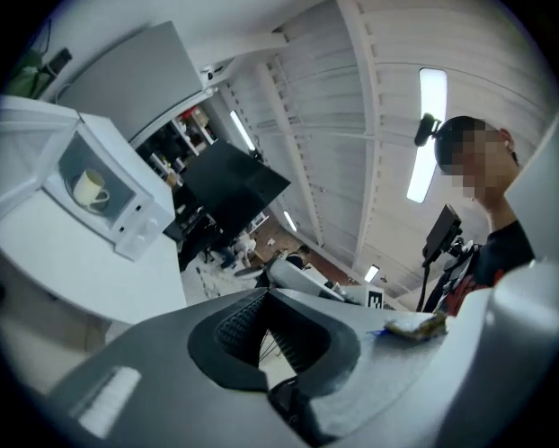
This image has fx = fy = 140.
Tell me the distance from the viewpoint to the surface at x=226, y=103. I need it in m.
2.63 meters
Identify the one closer to the camera: the surface at x=177, y=153 or the surface at x=243, y=128.
the surface at x=177, y=153
Distance of the surface at x=182, y=293 from the lens? I need it in m.
0.50 meters
Of the surface at x=210, y=178 and the surface at x=335, y=209, which sits deeper in the scene?
the surface at x=335, y=209
Check whether the distance from the camera to the surface at x=253, y=116 exceeds 4 meters. (Y/N)
N
how far apart the surface at x=210, y=178 and the surface at x=335, y=209
I need it in m.
2.76 meters
